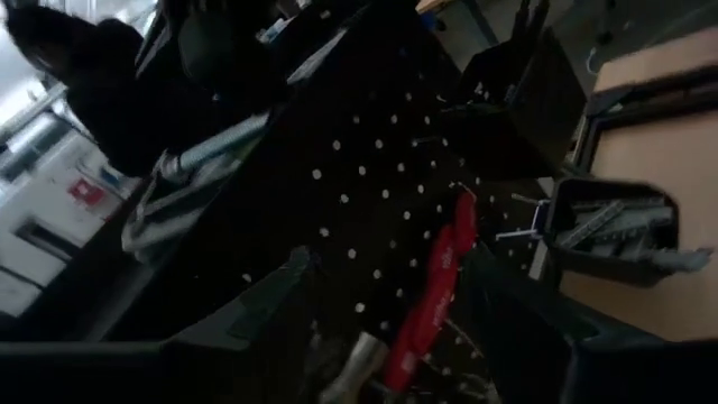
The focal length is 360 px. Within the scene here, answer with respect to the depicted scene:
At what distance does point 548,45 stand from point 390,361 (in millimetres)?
277

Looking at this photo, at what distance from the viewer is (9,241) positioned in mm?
3427

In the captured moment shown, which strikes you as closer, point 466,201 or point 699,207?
point 466,201

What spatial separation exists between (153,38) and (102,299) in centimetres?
20.5

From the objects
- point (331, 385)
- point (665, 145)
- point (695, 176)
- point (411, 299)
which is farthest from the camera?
point (665, 145)

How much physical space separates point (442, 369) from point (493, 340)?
0.287 meters

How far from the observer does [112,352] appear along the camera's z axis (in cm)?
3.5

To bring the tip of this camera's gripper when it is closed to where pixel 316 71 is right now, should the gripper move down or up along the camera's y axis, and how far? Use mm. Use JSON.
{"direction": "up", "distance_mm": 88}

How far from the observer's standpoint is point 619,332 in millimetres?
60

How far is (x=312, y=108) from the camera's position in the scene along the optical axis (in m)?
0.189

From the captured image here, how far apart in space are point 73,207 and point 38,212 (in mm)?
274

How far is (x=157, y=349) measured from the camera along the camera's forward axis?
0.035 m

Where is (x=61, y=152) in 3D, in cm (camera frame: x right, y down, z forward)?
(-307.9, -54.2, 367.7)

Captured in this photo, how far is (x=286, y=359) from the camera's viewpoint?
7.3cm

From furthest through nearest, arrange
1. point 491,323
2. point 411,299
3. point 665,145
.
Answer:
point 665,145 > point 411,299 > point 491,323

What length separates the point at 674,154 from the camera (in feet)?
1.530

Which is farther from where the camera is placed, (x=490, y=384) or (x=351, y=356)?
(x=490, y=384)

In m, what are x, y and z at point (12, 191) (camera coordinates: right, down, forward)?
(-3.357, -0.131, 3.459)

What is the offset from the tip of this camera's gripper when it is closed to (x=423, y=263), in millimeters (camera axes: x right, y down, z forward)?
(49, 36, 235)

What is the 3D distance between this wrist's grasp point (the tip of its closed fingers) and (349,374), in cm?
11.2

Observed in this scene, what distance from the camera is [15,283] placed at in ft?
10.796

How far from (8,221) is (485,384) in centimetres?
464.9

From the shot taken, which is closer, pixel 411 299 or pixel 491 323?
pixel 491 323

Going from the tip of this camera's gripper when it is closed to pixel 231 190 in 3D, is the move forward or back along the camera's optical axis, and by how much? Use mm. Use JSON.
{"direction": "forward", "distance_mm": 55}

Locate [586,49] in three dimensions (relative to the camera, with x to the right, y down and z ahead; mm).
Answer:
(1314, -906, 2098)

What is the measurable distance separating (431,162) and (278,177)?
215 mm

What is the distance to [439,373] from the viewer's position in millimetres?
343
